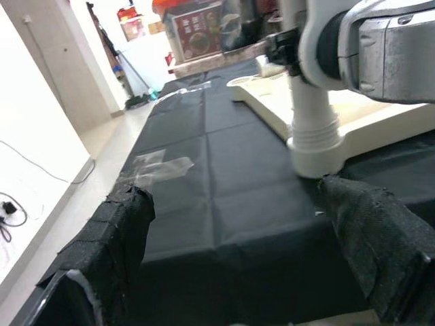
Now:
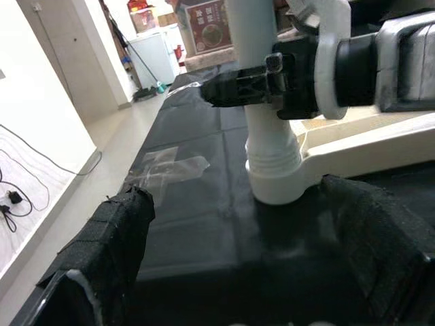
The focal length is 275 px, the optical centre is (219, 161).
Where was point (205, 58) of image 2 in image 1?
[193, 65]
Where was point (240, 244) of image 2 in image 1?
[218, 230]
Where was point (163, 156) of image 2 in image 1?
[151, 158]
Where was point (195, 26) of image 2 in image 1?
[182, 35]
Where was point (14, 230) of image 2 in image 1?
[9, 240]
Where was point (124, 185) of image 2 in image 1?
[115, 186]
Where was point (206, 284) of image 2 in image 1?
[188, 267]
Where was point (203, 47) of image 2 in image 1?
[191, 54]
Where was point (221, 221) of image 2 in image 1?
[202, 212]
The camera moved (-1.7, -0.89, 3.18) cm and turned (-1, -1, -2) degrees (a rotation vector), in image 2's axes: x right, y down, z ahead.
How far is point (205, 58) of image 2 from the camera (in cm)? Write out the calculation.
Same point in image 1: (193, 65)
Lens distortion: small
Without the rotation = (193, 65) rotated by (1, 1, 2) degrees = (201, 59)
Parallax in x = 201 - 205 = -4 px, too small to triangulate
Depth by eye: about 120.8 cm
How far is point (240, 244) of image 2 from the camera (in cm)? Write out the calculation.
Same point in image 1: (218, 230)
Lens distortion: small
Without the rotation = (218, 230) rotated by (1, 1, 2) degrees = (220, 225)
Parallax in x = 220 - 240 = -20 px
Pixels from centre = 220 - 219 = 1 px
Depth = (focal length * move right - pixels from centre * move ahead) / parallax = (275 * (-1.7) - 1 * 3.18) / (-20) = (-467.5 - 3.18) / (-20) = -470.68 / (-20) = 23.5 cm
